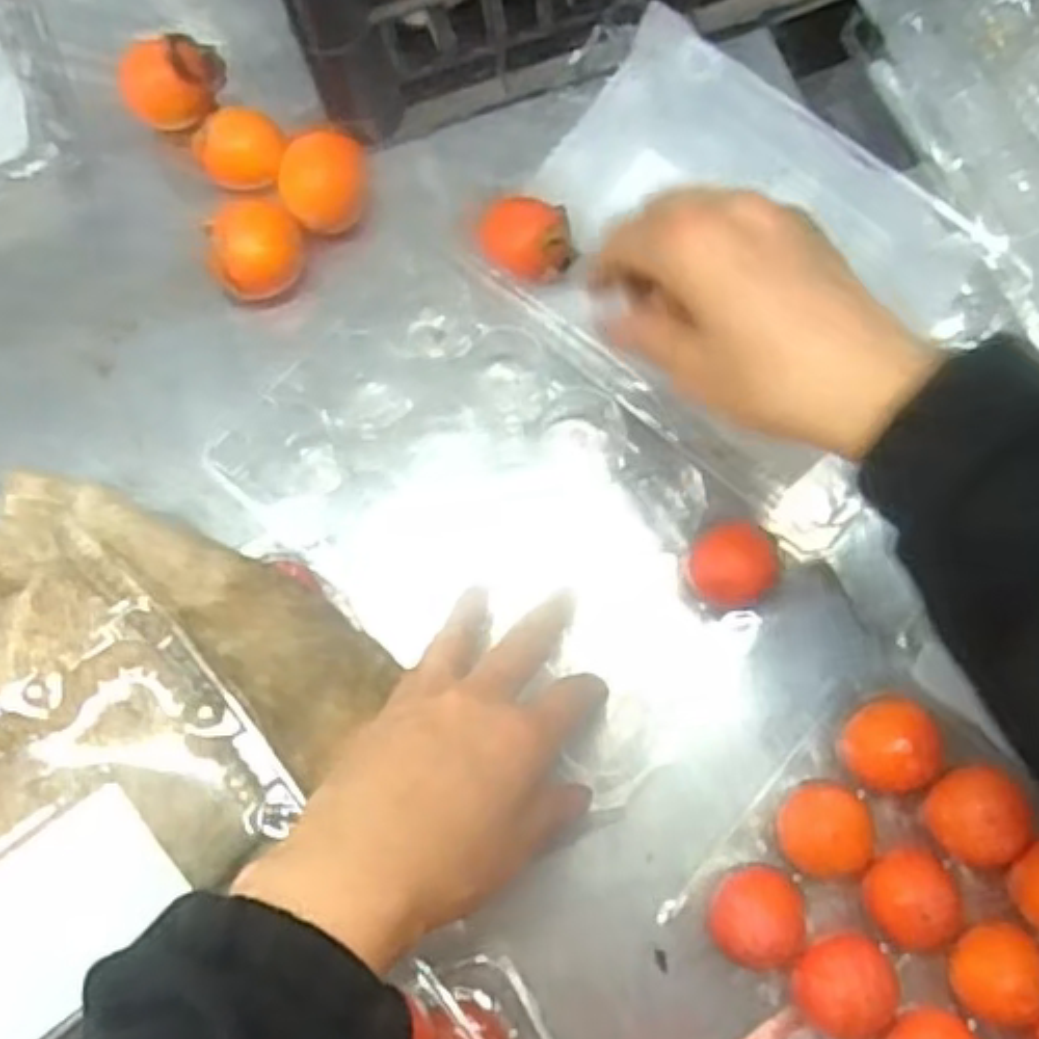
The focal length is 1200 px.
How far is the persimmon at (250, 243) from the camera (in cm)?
57.6
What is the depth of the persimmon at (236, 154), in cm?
58.6
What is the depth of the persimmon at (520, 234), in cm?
56.4
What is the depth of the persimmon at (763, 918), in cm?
51.2
